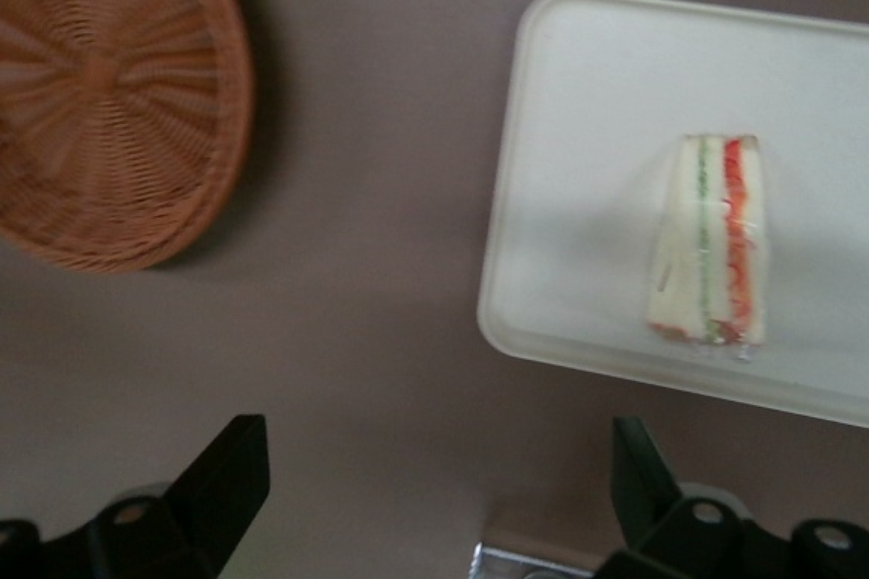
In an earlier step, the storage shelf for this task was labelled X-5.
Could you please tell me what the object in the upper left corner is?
It is a round, reddish-brown woven wicker basket.
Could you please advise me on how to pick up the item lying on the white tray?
Please grip it gently by its sides, as it is soft and could be squashed easily.
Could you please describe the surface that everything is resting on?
It is a plain, smooth surface in a greyish-brown colour.
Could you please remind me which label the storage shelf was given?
The storage shelf was labelled X-5.
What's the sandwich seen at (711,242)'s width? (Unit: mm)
Roughly 70mm
